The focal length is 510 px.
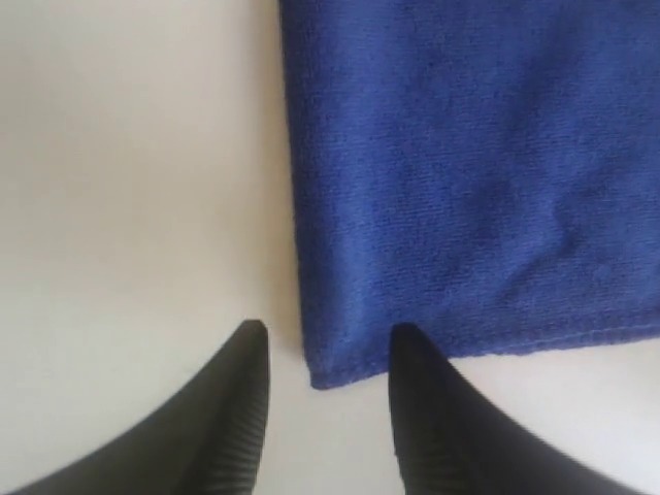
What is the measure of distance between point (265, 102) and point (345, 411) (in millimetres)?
94

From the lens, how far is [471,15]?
0.15 meters

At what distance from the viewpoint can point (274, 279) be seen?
0.15m

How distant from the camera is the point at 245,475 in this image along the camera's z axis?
94mm

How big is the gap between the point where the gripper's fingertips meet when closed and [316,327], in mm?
24

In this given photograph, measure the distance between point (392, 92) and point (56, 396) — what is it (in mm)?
125

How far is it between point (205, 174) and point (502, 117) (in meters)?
0.09

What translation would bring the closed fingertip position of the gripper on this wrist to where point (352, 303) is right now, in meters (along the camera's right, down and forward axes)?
(0.007, -0.010, 0.023)

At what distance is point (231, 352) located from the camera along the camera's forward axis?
0.10 m

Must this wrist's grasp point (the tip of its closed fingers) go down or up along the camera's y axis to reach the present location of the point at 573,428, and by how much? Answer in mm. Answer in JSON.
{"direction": "down", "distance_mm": 35}

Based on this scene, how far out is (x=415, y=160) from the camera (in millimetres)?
148

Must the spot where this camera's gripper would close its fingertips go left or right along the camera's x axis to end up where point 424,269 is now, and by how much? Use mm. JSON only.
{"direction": "right", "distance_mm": 28}

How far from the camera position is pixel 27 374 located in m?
0.14

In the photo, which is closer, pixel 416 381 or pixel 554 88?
pixel 416 381

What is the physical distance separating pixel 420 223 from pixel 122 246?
83 millimetres

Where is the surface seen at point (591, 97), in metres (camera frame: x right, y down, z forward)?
(0.079, -0.039, 0.154)

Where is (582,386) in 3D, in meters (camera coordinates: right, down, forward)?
(0.083, 0.052, 0.168)

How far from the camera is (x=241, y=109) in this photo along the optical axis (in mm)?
139

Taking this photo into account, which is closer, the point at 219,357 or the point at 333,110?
the point at 219,357

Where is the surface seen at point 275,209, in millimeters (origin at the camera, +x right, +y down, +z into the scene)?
(-15, -5, 145)

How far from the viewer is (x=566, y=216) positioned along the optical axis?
0.511ft

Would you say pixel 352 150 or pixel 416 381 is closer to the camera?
pixel 416 381

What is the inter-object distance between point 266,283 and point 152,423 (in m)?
0.07

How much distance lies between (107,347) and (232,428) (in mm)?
76

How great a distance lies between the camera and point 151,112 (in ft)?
0.45
